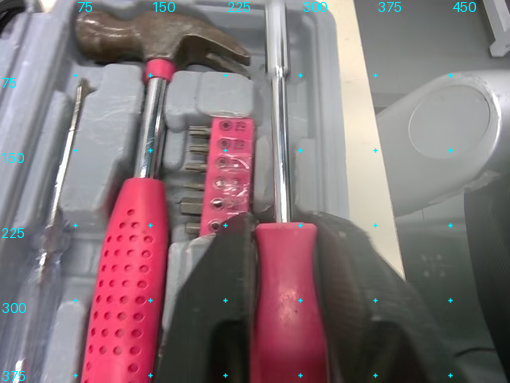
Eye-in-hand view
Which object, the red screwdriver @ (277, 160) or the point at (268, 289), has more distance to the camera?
the red screwdriver @ (277, 160)
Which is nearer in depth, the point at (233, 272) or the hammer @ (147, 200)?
the point at (233, 272)
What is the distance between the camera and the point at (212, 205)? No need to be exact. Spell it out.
eleven centimetres
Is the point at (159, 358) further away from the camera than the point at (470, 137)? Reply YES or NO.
NO
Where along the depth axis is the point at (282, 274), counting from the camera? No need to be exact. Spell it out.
eight centimetres
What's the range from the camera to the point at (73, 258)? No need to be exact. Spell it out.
eleven centimetres
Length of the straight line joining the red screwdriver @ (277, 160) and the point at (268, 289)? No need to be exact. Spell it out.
five centimetres
